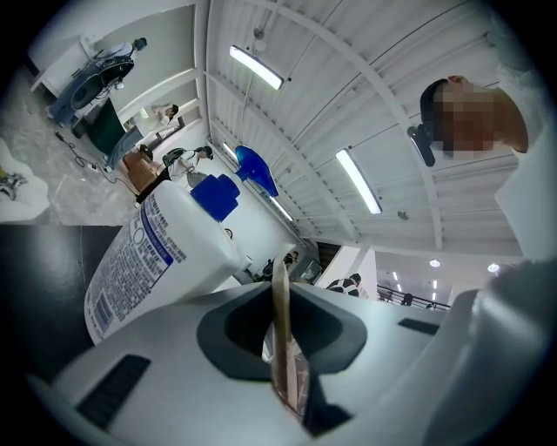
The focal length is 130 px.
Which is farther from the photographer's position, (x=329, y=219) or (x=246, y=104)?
(x=329, y=219)

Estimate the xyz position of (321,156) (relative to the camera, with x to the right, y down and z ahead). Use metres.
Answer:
(0.823, -1.232, 2.285)

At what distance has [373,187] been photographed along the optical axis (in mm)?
1951

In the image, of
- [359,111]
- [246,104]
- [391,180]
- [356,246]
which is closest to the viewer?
[359,111]

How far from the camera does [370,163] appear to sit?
1686 mm

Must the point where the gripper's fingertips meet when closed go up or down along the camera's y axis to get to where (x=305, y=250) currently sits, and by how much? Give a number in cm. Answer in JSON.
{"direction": "down", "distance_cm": 111.1}

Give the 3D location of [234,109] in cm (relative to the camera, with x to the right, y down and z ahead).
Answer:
(-112.3, -288.7, 269.6)

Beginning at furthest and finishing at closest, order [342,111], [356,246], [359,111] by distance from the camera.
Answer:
[356,246]
[342,111]
[359,111]

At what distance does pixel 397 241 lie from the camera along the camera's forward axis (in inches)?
87.50

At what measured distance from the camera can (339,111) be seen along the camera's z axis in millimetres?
1408

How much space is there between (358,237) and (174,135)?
6260 millimetres

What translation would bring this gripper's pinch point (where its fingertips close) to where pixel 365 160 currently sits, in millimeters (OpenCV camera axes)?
(1342, -995, 1615)

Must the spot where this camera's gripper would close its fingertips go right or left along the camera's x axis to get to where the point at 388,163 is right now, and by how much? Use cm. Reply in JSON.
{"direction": "right", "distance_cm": 157.3}

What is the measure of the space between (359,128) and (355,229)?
242.3cm

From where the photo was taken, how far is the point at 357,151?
1702 mm

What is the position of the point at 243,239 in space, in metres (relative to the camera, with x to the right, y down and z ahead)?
(-1.346, 0.691, 4.948)

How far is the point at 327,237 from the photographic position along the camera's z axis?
404.2cm

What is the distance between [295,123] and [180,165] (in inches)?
82.76

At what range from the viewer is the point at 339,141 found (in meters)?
1.791

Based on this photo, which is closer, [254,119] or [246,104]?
[246,104]

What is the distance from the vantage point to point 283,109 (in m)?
1.969

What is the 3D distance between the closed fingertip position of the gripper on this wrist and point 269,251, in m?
5.266

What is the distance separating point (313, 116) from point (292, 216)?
346.9 centimetres

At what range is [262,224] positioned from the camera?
5.174 metres

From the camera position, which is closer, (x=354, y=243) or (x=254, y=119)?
(x=254, y=119)

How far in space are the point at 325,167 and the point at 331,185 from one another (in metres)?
0.461

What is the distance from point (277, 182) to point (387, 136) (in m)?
3.344
